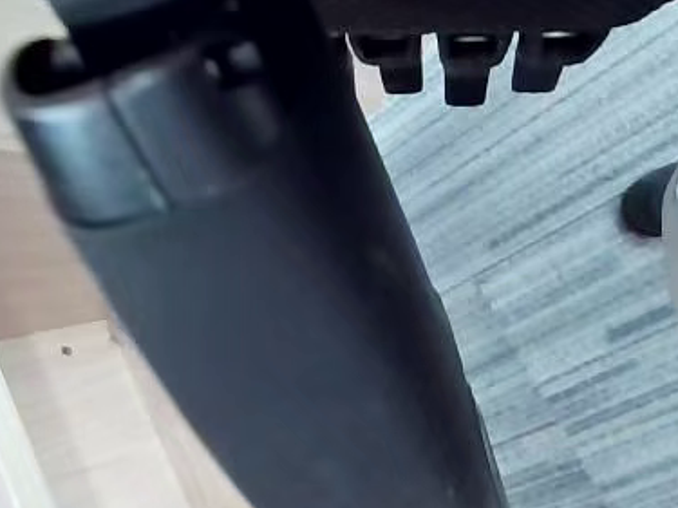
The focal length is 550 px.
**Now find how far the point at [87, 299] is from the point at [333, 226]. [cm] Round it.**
Close to 66 centimeters.

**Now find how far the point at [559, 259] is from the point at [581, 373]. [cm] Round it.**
Close to 12 centimeters.

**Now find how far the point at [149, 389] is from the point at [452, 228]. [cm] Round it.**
Close to 44 centimeters.

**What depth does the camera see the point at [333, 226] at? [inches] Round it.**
About 2 inches from the camera.

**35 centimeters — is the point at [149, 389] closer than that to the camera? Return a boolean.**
false

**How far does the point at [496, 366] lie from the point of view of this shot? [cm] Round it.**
It's roughly 62 centimeters from the lens.

